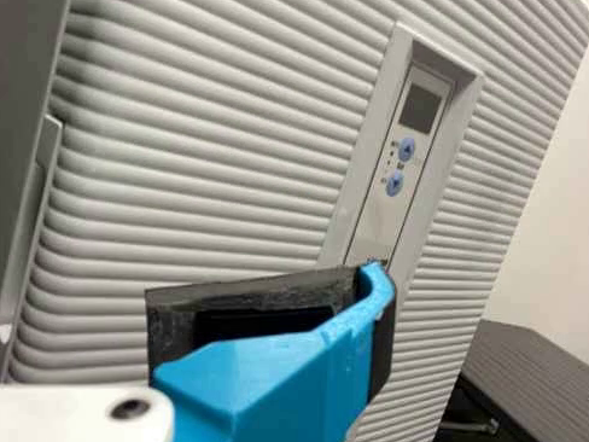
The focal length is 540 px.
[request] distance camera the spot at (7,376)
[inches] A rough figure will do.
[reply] 8 in.
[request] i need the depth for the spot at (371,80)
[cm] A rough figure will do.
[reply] 24 cm.
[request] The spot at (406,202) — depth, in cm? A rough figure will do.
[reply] 29 cm.
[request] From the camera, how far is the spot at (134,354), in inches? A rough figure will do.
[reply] 8 in.
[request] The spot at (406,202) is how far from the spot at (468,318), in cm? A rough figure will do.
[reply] 13 cm.
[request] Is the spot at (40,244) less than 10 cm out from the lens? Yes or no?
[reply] No.
